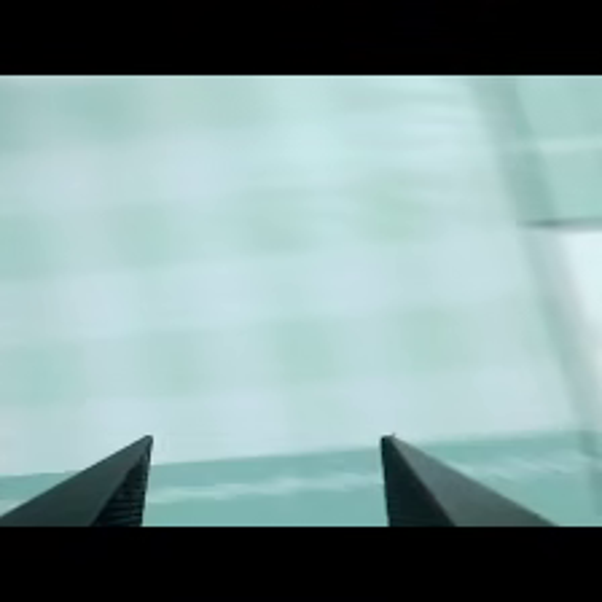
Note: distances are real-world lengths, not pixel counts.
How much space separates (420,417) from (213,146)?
0.724 ft

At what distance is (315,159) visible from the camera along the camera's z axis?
15.96 inches

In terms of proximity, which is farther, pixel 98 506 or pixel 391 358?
pixel 391 358

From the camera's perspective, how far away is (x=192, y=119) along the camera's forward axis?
0.41m

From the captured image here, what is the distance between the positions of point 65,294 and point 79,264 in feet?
0.07

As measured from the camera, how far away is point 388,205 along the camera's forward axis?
0.40 meters

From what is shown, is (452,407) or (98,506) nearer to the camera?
(98,506)

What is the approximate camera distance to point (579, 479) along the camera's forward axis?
388 mm

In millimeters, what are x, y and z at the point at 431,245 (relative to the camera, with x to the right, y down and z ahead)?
(111, -58, 401)

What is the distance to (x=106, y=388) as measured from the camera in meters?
0.39

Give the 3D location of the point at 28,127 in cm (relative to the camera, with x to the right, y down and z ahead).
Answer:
(-15.2, -13.5, 40.2)

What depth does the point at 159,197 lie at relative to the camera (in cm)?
39.9

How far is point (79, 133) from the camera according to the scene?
40.3 cm

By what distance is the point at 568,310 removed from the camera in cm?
40.1

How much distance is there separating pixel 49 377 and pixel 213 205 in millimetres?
151

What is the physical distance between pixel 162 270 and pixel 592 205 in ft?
0.94

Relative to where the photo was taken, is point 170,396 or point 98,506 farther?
point 170,396

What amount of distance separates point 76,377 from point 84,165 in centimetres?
13.8

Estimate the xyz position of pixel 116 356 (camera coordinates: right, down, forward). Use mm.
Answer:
(-91, 14, 387)

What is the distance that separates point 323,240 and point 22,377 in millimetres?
210

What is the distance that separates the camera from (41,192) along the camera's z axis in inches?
15.61
